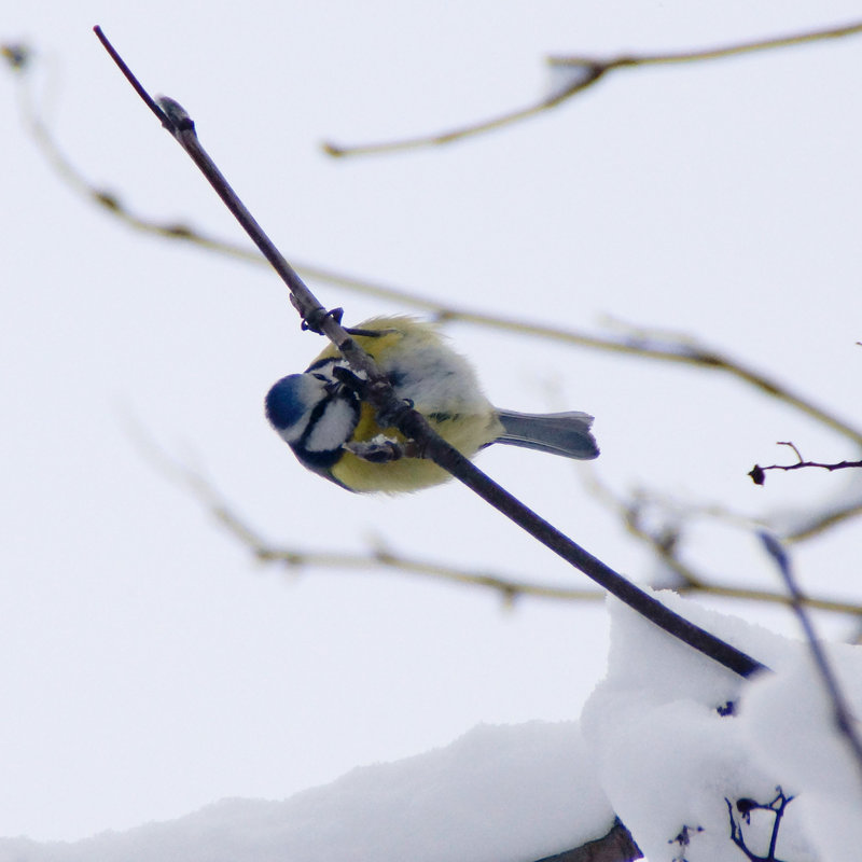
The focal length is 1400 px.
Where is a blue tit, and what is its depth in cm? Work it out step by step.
Position in the image: (420, 385)
Edges: (265, 404), (592, 420)
Size in pixels = √((592 - 265)² + (420 - 404)²) = 327 px
True size ≈ 10.8 cm
Distance = focal length × true size / size in pixels = 1400 × 10.8 / 327 = 46.2 cm
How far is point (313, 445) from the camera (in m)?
0.464
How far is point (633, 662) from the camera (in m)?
0.300
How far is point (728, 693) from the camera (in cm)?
29.4
